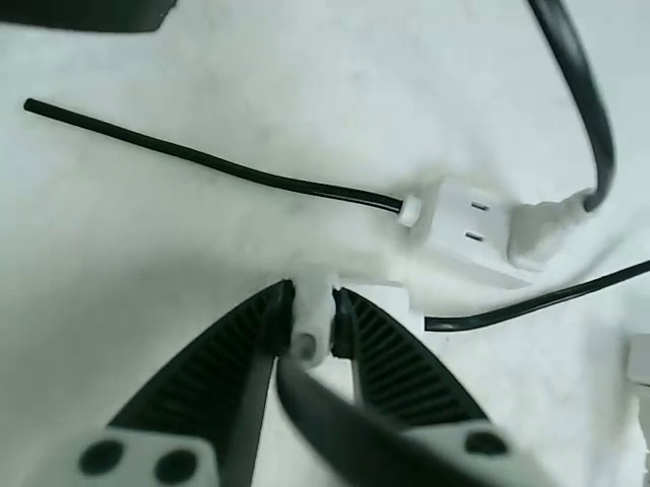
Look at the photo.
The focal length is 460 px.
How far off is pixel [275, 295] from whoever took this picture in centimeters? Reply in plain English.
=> It's 12.4 centimeters away.
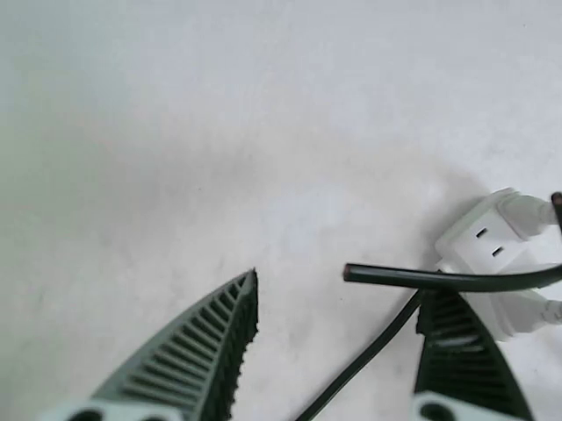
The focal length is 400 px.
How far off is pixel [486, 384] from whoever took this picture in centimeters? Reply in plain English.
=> It's 8.3 centimeters away.
